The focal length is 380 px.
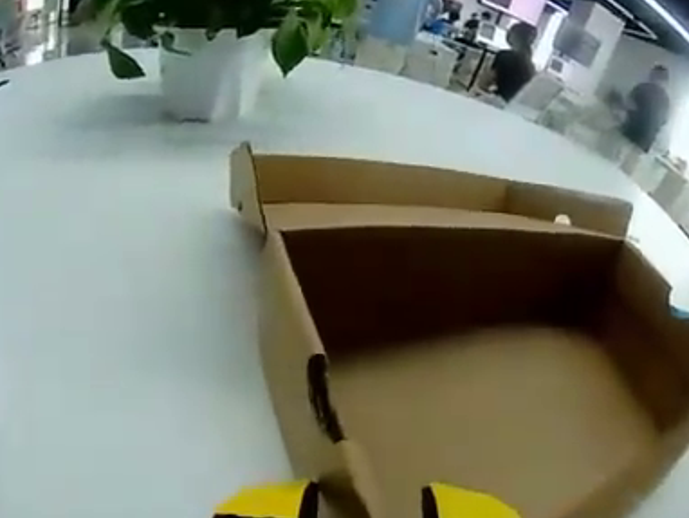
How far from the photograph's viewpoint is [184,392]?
0.592ft

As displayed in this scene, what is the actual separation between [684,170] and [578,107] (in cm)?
205.6

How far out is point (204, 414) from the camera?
0.571 feet

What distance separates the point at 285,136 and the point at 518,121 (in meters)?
0.729

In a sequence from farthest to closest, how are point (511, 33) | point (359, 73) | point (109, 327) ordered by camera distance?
point (511, 33)
point (359, 73)
point (109, 327)

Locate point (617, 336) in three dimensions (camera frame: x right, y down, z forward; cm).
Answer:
(23.3, 6.0, 26.0)

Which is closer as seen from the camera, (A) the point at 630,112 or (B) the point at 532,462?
(B) the point at 532,462

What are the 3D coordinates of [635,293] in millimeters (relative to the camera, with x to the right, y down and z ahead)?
(237, 20, 244)

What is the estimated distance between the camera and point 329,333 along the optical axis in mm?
196

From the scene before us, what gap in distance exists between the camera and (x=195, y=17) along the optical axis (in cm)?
31.6

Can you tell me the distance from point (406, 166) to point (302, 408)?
247mm

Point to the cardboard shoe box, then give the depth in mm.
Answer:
[498, 419], 190 mm

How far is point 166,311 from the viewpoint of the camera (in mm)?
217

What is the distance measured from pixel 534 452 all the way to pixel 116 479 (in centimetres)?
22.4

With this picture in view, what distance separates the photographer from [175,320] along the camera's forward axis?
0.213 meters

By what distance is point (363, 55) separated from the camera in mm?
2370

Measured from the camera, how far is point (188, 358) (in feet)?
0.645

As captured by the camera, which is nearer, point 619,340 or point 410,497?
point 410,497
